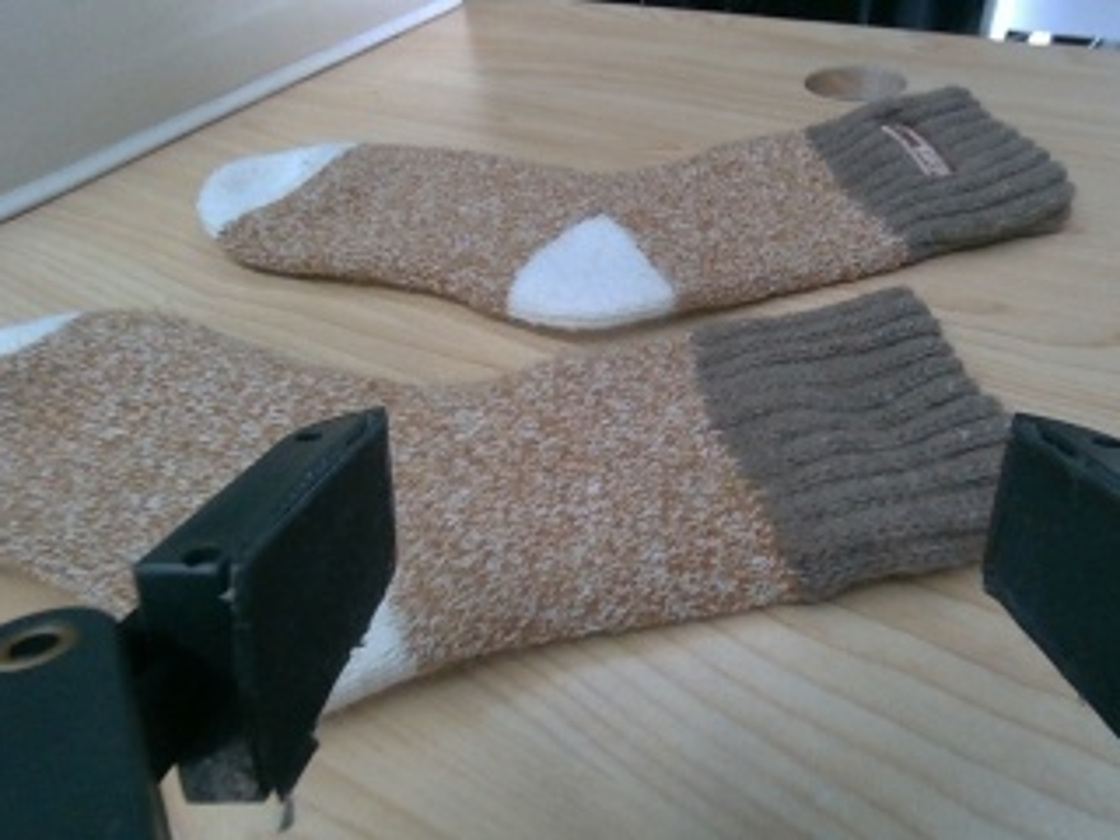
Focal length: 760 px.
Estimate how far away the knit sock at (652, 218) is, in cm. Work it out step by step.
Real size ≈ 29.6 cm
Endpoints: (233, 257), (1066, 181)
Size in pixels = √((1066 − 233)² + (257 − 181)²) = 836 px
Distance = focal length × real size ÷ size in pixels = 760 × 29.6 ÷ 836 = 26.9 cm
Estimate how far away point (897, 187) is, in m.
0.26
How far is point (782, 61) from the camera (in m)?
0.41
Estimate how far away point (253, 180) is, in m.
0.31
